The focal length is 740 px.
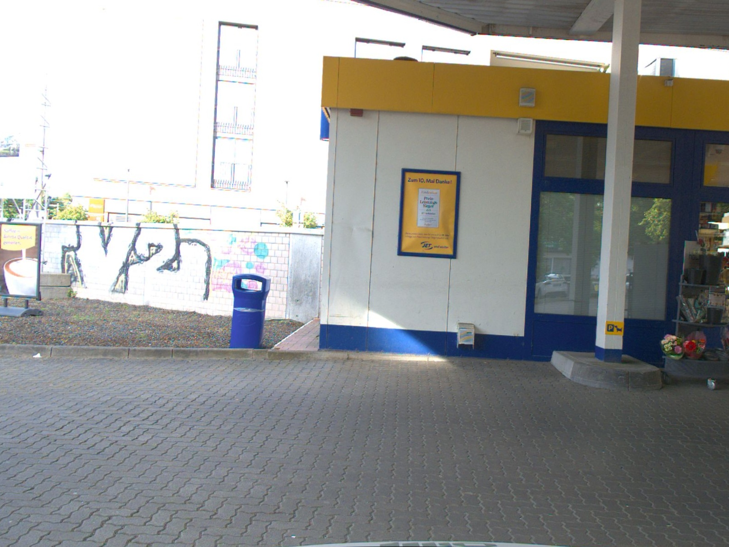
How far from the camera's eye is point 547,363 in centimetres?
904

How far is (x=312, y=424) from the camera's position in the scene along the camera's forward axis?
6.19 metres

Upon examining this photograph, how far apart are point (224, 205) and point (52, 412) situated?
33590mm

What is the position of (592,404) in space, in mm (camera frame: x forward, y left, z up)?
(7017, -2203, -1205)

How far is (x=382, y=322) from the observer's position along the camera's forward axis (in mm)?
9270

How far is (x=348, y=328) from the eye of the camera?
30.4 ft

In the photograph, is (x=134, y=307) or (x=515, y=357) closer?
(x=515, y=357)

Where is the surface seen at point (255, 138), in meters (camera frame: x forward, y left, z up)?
(39.69, 5.82, 6.91)

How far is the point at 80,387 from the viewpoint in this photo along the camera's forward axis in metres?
7.65

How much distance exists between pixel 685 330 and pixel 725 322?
441mm

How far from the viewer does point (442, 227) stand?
918 cm

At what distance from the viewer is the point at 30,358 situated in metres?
9.51

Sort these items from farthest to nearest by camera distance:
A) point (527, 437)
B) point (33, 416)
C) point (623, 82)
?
point (623, 82) > point (33, 416) > point (527, 437)

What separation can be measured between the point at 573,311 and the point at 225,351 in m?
4.43

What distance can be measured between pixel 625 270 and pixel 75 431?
6562 millimetres

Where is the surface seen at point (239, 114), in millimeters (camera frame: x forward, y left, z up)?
(40022, 6737, 8185)

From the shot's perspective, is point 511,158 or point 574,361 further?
point 511,158

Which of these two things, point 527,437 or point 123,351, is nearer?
point 527,437

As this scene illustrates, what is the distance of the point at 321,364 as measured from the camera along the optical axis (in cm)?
893

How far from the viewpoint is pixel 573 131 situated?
9.13 m

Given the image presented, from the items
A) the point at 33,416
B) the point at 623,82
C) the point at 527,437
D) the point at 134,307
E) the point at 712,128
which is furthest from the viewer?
the point at 134,307

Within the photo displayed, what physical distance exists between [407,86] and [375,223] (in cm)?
168

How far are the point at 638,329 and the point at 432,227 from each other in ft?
9.43
